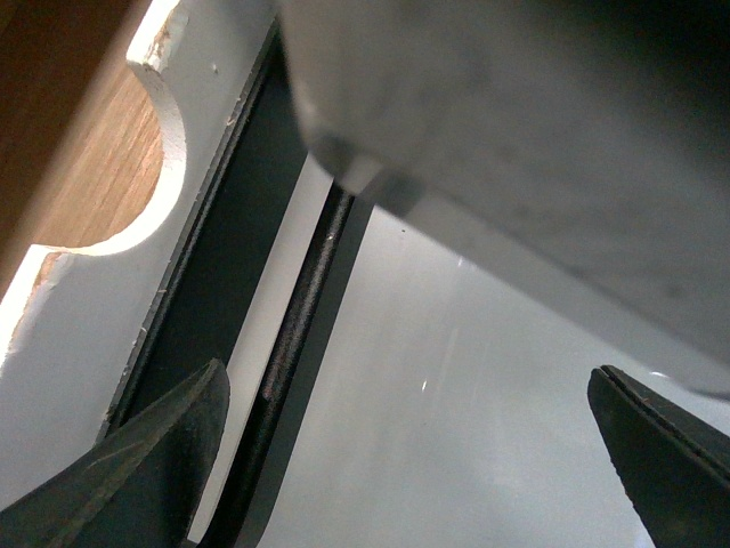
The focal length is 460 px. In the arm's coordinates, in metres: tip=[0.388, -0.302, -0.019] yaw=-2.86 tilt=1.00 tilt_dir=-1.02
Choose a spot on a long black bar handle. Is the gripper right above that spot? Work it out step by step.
Long black bar handle: pixel (302, 331)
Spot straight below the gripper: (491, 440)
Gap right in the picture: about -0.018 m
Gap up in the picture: about 0.007 m
Picture right, in the arm's axes = (cos(yaw), sin(yaw)) = (cos(-2.86), sin(-2.86)) = (-0.961, -0.278)
Picture up, in the arm's axes = (-sin(yaw), cos(yaw)) = (0.278, -0.961)
Move = gap right * picture right + gap up * picture up = -0.018 * (-0.961, -0.278) + 0.007 * (0.278, -0.961) = (0.019, -0.002) m
Target = tip + move = (0.388, -0.302) + (0.019, -0.002) = (0.407, -0.304) m
Length of the move = sqrt(0.019^2 + (-0.002)^2) = 0.019 m
Lined up (within 0.02 m)? 0.019 < 0.02, so yes
